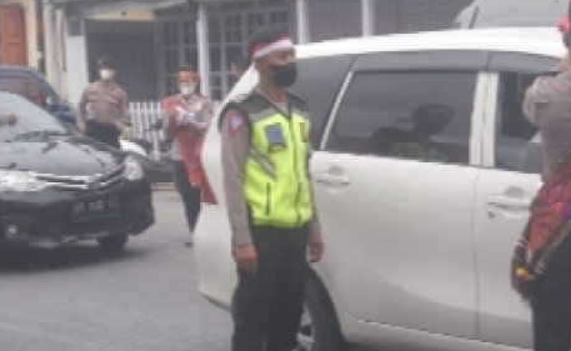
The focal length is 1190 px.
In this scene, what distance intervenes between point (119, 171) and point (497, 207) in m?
5.97

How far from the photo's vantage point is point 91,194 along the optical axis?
10.4 meters

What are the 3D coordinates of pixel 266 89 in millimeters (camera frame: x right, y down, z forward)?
(-89, -403, 5604)

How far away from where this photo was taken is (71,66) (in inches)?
966

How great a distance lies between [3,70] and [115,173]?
6782mm

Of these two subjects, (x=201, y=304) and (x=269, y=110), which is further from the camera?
(x=201, y=304)

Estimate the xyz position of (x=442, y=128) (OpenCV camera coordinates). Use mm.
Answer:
(739, -223, 5673)

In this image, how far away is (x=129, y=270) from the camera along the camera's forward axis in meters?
10.4

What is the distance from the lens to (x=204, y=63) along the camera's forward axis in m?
21.9

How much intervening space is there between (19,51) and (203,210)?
2486 centimetres

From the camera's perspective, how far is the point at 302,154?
5622 mm

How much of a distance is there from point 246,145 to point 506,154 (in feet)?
3.84

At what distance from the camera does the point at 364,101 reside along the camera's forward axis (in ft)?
19.9

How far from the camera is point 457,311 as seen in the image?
557 cm

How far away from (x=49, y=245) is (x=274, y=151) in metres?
5.24

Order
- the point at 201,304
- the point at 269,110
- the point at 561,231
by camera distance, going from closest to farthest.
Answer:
the point at 561,231 < the point at 269,110 < the point at 201,304

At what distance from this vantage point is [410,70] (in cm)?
592

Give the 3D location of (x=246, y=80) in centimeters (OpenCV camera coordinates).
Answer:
(-21, -50, 632)

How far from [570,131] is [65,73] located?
22990 millimetres

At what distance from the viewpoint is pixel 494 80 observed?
5.53 m

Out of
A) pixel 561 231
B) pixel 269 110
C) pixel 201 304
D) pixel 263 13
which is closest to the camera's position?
pixel 561 231

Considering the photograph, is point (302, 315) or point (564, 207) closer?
point (564, 207)
